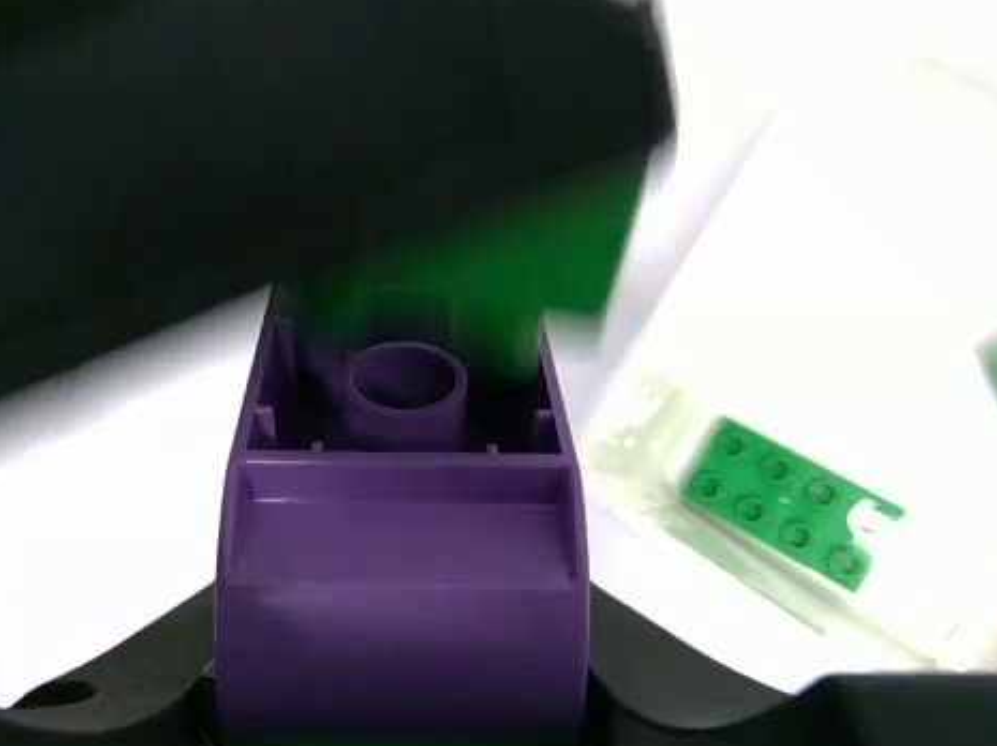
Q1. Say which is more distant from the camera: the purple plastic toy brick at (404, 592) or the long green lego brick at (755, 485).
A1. the long green lego brick

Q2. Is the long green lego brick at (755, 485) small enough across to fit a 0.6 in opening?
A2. no

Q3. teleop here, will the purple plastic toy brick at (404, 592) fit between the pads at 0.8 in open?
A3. no

